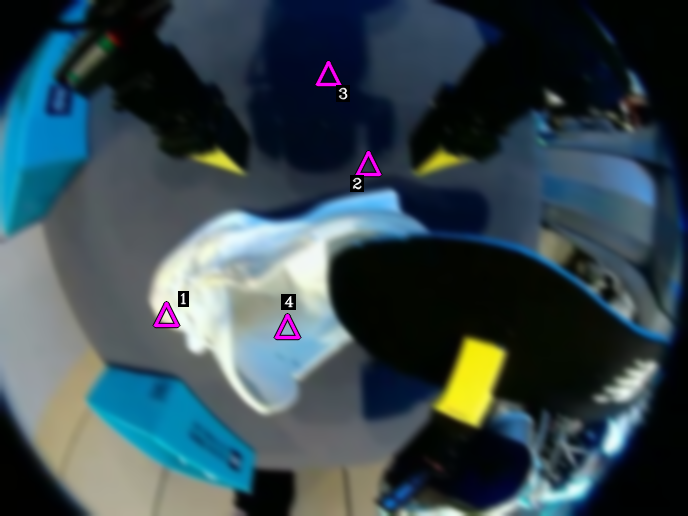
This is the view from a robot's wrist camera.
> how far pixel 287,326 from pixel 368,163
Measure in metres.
Looks like 0.161 m.
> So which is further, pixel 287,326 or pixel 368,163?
pixel 368,163
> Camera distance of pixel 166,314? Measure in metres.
0.178 m.
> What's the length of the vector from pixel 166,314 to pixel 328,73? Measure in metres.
0.286 m or so.
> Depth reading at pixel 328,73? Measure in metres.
0.169 m.
